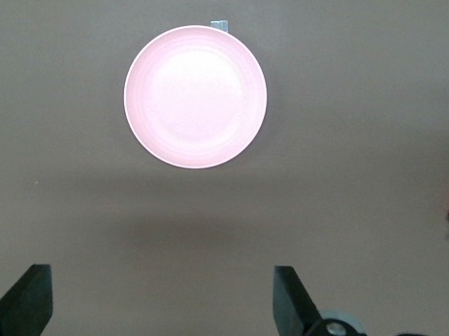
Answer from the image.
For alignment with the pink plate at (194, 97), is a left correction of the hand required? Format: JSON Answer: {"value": false}
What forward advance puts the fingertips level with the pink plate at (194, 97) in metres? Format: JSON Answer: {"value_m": 0.382}
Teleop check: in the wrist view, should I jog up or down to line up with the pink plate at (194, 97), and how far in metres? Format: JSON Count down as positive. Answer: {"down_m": -0.077}
